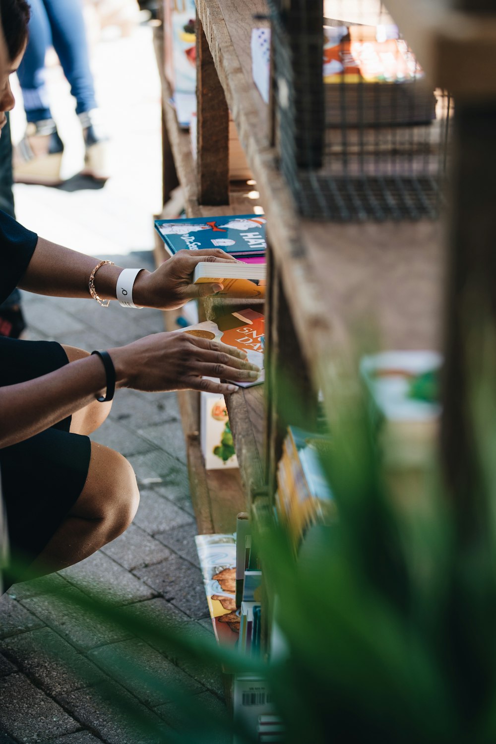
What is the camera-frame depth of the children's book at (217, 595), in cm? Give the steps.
Edges: (215, 534), (220, 644)
True size across the line of sight: about 16.0 cm
Apparent size = sqrt((220 - 215)^2 + (644 - 534)^2) = 110 px
Focal length: about 1880 px
Depth = focal length * true size / apparent size = 1880 * 16.0 / 110 = 273.5 cm
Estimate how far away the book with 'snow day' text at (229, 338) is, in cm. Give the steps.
Edges: (179, 329), (263, 329)
True size across the line of sight: about 11.3 cm
Apparent size = 263 - 179 = 84 px
Depth = focal length * true size / apparent size = 1880 * 11.3 / 84 = 252.9 cm
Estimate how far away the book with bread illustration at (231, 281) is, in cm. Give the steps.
Edges: (192, 278), (265, 282)
True size across the line of sight: about 9.9 cm
Apparent size = sqrt((265 - 192)^2 + (282 - 278)^2) = 73 px
Depth = focal length * true size / apparent size = 1880 * 9.9 / 73 = 255.0 cm
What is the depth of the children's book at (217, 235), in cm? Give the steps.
Edges: (160, 237), (265, 231)
True size across the line of sight: about 15.4 cm
Apparent size = sqrt((265 - 160)^2 + (237 - 231)^2) = 105 px
Depth = focal length * true size / apparent size = 1880 * 15.4 / 105 = 275.7 cm
